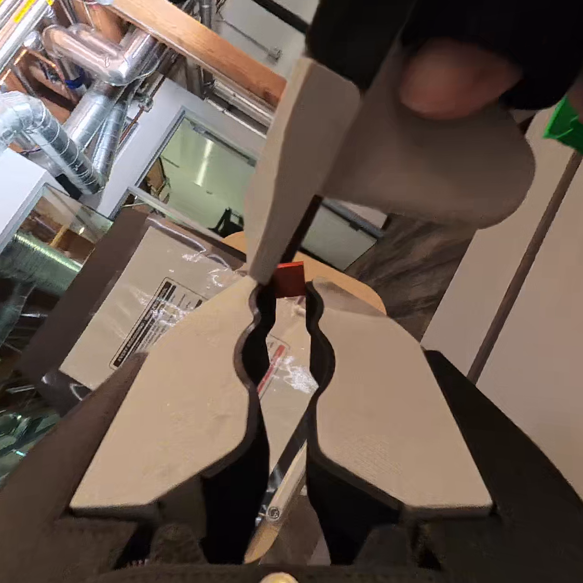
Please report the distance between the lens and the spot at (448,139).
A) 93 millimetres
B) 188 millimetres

A

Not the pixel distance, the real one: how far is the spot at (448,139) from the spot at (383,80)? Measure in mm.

19 millimetres.

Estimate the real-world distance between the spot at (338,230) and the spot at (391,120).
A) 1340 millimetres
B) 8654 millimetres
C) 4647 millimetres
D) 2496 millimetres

C

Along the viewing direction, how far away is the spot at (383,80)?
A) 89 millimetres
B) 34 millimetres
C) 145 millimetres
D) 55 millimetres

A

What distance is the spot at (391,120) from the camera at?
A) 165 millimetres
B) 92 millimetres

B

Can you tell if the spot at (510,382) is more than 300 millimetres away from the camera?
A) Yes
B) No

A

